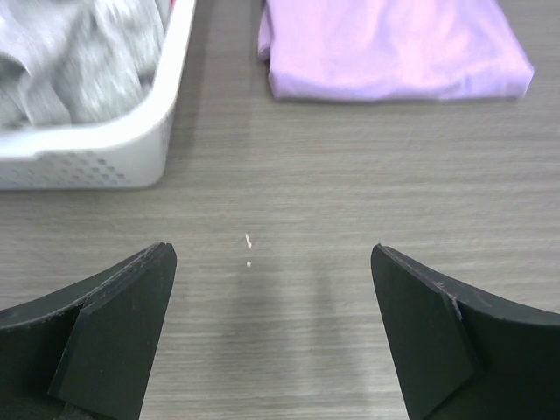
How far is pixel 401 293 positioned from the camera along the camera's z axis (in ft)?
0.382

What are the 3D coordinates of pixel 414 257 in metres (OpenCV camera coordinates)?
(0.095, 0.033, 0.245)

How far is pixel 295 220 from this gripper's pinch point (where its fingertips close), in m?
0.111

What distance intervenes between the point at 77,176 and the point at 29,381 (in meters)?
0.201

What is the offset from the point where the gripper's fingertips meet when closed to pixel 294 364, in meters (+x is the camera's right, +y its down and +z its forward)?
(0.012, 0.076, 0.062)

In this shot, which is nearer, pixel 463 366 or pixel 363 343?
pixel 463 366

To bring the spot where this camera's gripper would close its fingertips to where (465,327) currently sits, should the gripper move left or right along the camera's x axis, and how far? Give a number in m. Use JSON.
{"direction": "right", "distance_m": 0.045}

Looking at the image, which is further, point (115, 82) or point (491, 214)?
point (491, 214)

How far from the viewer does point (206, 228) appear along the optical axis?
255 mm

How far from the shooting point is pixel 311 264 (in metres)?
0.242

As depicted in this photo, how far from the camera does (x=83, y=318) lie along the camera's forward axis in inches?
3.14

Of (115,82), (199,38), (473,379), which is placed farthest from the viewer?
(199,38)

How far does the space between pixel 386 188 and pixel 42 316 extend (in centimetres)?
24.5

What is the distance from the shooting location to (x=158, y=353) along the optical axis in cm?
21.3

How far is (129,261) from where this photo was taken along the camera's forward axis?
11.8 centimetres

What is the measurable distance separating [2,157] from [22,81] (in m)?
0.042

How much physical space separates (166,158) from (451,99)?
0.263 metres

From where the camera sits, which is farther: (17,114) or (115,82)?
(115,82)

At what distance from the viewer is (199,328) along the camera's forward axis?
0.221m

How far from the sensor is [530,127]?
0.998 feet

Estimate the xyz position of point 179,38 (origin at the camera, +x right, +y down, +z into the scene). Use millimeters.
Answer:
(-60, -103, 201)

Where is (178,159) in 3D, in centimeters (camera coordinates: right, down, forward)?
(-8.4, -4.3, 28.4)

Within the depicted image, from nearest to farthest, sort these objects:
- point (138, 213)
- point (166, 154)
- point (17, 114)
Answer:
point (17, 114) < point (138, 213) < point (166, 154)

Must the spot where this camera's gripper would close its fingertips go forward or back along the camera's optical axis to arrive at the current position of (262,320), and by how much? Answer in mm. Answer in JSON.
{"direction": "forward", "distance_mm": 74}

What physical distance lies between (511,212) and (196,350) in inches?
9.90

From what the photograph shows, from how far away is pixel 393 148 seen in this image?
0.291 meters

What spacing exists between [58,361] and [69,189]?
0.782 feet
